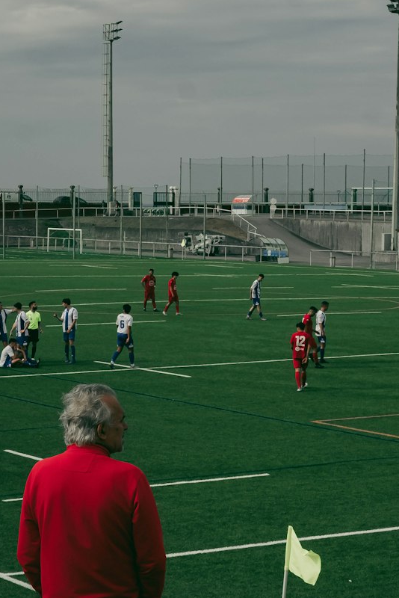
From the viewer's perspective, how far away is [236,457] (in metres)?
20.5

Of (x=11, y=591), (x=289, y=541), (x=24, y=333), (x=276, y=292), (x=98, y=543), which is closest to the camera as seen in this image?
(x=98, y=543)

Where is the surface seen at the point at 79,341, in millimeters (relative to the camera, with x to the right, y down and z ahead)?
(-3639, 1306, 38053)

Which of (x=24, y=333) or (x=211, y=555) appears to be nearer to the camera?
(x=211, y=555)

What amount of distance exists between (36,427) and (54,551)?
1804cm

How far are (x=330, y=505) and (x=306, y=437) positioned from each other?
17.9ft

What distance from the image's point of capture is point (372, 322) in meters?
45.1

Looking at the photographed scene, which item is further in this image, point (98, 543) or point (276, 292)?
point (276, 292)

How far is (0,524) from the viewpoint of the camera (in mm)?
15706

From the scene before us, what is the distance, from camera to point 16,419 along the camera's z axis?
24.1 meters

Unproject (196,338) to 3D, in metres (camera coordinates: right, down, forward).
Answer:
(-0.11, 1.21, 38.80)

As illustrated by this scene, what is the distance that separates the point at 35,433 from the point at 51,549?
1740 cm

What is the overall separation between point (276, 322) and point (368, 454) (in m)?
23.1

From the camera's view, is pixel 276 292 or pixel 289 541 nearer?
pixel 289 541

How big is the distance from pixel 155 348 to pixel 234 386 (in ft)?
24.8

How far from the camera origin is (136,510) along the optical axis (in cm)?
539

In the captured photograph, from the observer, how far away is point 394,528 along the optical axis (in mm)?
15827

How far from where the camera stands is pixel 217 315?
151 feet

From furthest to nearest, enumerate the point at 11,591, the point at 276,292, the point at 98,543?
the point at 276,292 → the point at 11,591 → the point at 98,543

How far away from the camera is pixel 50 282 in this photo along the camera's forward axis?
204 feet

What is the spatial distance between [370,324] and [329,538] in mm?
29525

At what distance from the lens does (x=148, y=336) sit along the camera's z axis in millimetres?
39059

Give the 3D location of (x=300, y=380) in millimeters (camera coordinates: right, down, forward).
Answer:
(2279, 1845, 28313)
